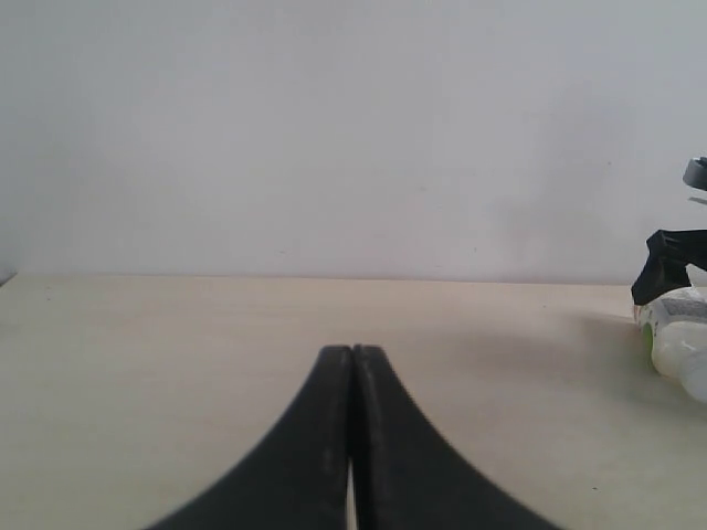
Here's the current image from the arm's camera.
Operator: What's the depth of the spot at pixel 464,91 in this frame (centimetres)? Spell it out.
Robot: Sixty-two centimetres.
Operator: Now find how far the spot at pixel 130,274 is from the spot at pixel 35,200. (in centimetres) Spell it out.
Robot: Fourteen centimetres.
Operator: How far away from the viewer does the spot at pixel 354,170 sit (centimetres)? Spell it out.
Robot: Sixty-six centimetres.
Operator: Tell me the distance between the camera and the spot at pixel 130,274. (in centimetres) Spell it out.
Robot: Seventy-one centimetres.
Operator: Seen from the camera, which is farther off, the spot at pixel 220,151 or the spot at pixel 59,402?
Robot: The spot at pixel 220,151.
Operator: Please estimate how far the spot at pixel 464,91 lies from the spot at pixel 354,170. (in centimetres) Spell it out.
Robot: Sixteen centimetres.
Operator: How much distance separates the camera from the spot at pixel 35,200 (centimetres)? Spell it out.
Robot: Sixty-seven centimetres.
